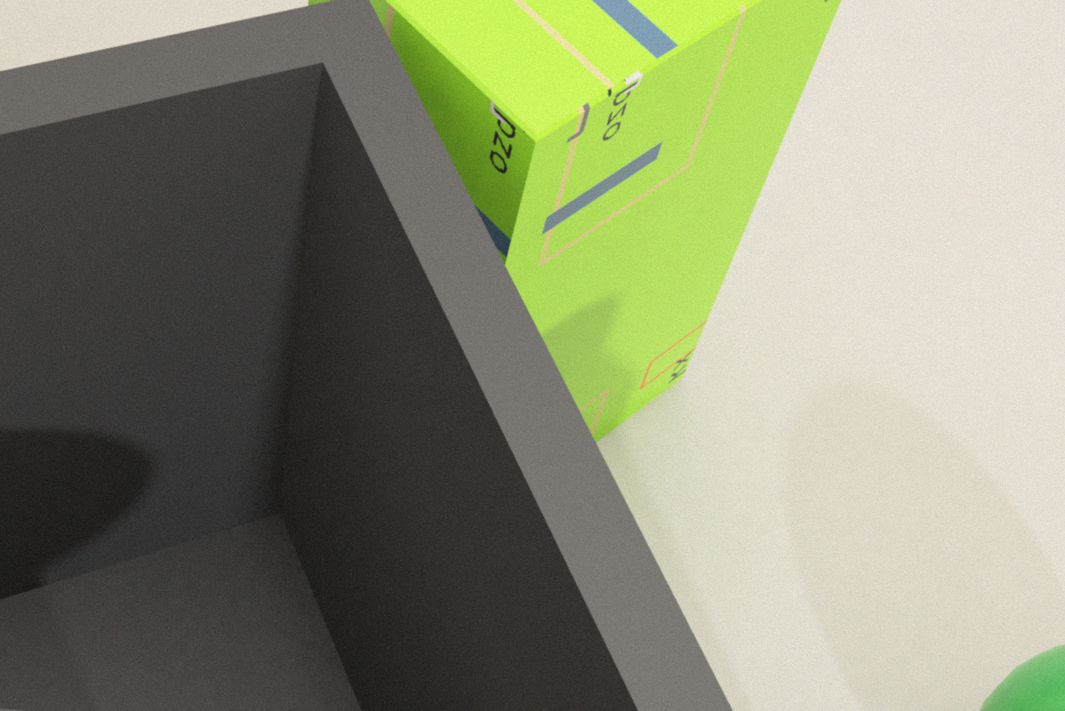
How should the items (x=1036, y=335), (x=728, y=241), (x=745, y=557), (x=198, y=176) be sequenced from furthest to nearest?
(x=1036, y=335), (x=745, y=557), (x=728, y=241), (x=198, y=176)

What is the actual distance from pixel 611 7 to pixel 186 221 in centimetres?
8.9

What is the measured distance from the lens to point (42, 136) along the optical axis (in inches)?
12.26

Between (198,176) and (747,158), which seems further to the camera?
(747,158)

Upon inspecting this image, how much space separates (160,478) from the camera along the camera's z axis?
0.424 metres

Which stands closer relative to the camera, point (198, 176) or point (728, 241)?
point (198, 176)

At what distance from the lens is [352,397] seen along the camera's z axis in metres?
0.369

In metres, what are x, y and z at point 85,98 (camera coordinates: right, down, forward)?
(-0.075, -0.043, 0.314)

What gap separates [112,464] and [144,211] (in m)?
0.089

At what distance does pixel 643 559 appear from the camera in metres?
0.283

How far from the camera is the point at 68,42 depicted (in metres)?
0.539

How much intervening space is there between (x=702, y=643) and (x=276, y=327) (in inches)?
5.68

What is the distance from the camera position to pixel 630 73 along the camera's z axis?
0.339 meters

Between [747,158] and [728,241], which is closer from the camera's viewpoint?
[747,158]

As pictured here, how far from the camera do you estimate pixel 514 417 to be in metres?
0.293

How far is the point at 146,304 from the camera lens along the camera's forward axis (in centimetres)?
36.5

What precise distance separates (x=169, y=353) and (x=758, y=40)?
0.135m

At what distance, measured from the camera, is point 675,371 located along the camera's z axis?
1.635 feet

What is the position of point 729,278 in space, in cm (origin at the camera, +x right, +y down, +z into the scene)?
(5.6, -2.2, 53.0)

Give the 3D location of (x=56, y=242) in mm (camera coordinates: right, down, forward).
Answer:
(-86, -20, 337)

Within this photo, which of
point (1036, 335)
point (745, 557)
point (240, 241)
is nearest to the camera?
point (240, 241)

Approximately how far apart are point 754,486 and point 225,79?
0.727 feet

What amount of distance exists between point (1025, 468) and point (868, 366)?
0.166 feet
